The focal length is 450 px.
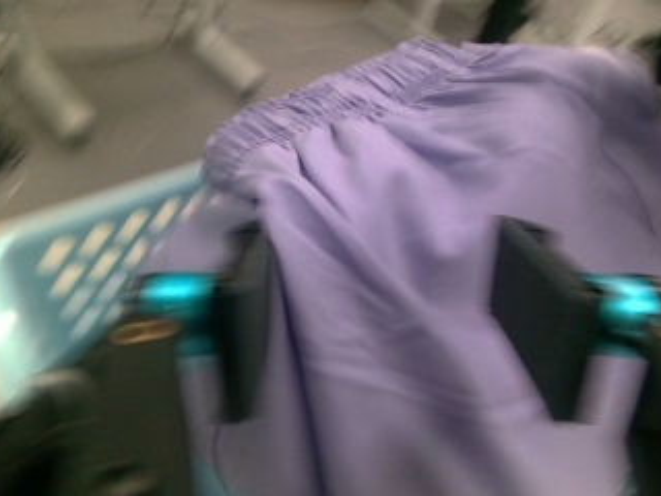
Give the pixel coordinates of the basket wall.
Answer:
[85, 257]

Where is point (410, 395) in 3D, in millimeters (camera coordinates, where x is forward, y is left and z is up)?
(161, -29, -53)

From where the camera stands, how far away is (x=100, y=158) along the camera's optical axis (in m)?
1.22

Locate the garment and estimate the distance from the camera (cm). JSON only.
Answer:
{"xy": [405, 187], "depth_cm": 19.8}

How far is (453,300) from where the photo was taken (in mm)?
177

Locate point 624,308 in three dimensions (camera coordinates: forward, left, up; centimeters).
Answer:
(7.4, -5.0, -1.0)

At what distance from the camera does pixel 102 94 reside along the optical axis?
4.558 feet

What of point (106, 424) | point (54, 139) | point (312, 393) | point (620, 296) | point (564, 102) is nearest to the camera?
point (106, 424)

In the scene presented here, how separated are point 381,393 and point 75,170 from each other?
1.25 meters

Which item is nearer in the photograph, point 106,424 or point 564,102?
point 106,424

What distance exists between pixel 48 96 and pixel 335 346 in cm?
139.0

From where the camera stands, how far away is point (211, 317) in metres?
0.08

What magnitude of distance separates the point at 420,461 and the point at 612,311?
0.319ft

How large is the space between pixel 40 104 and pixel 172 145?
35.5 centimetres

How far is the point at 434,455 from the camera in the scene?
0.15 meters

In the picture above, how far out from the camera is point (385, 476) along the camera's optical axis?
0.14m

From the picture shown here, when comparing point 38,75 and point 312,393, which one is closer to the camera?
point 312,393

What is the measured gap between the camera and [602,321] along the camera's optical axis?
75mm

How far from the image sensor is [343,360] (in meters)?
0.15
